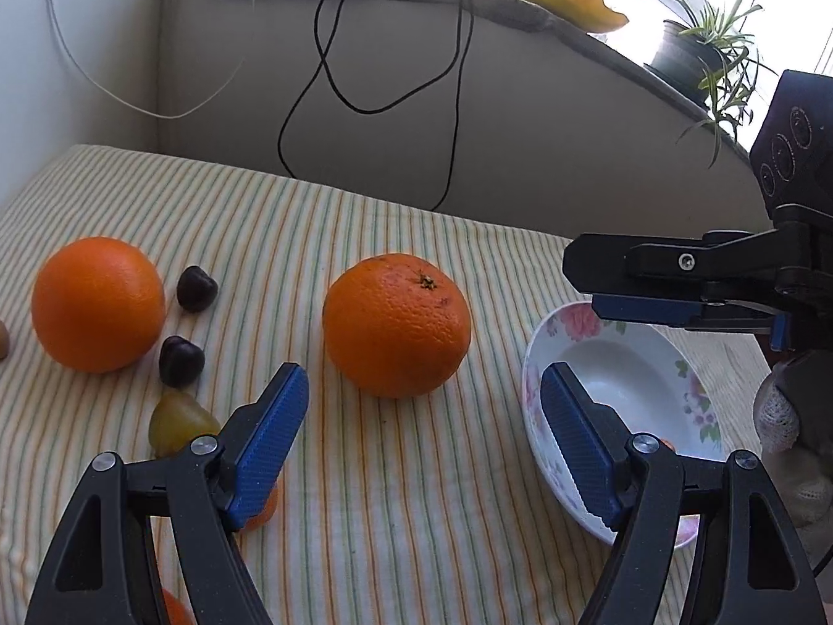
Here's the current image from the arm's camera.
Q1. width of the large orange @ (396, 320)? Reply in plain English.
A1. Around 2.7 inches across.

Q2. Which is at a greater distance from the camera, the floral bowl or the large orange @ (396, 320)? Reply in plain English.
A2. The more distant is the floral bowl.

Q3. dist the striped cloth @ (417, 538) to the large orange @ (396, 320)? Reply in plain English.
A3. About 4.0 inches, straight-line.

